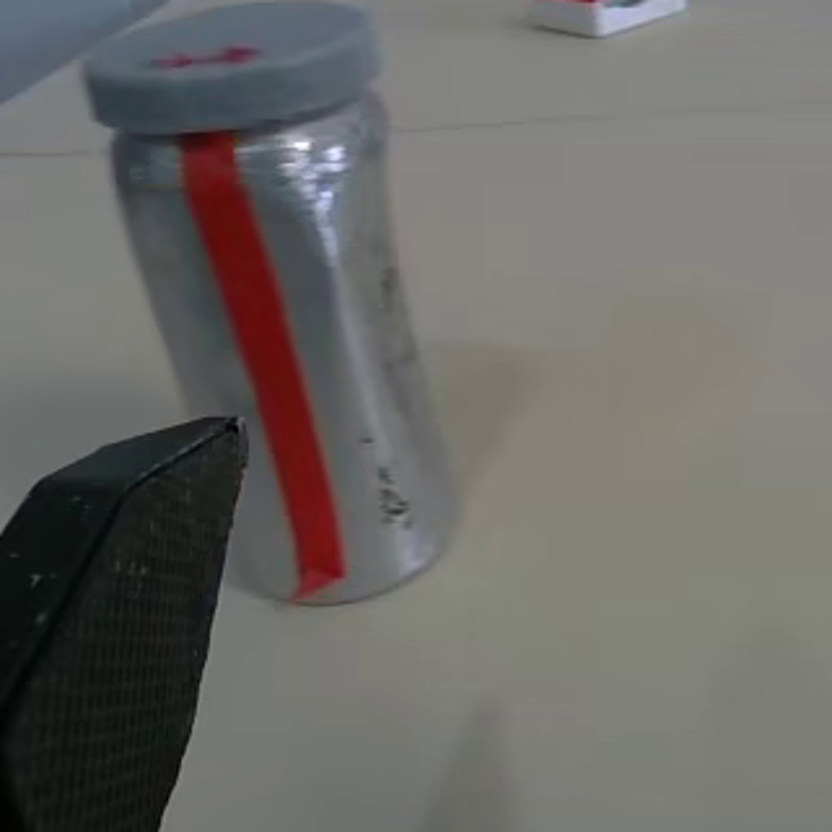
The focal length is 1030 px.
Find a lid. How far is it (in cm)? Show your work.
Location: (244, 66)
Endpoints: (85, 88), (373, 47)
Apparent size = sqrt((373 - 85)^2 + (88 - 47)^2) = 291 px
Real size ≈ 4.8 cm
Distance = focal length * real size / apparent size = 1030 * 4.8 / 291 = 17.0 cm
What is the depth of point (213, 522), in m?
0.095
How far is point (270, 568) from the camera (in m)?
0.206
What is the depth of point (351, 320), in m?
0.185
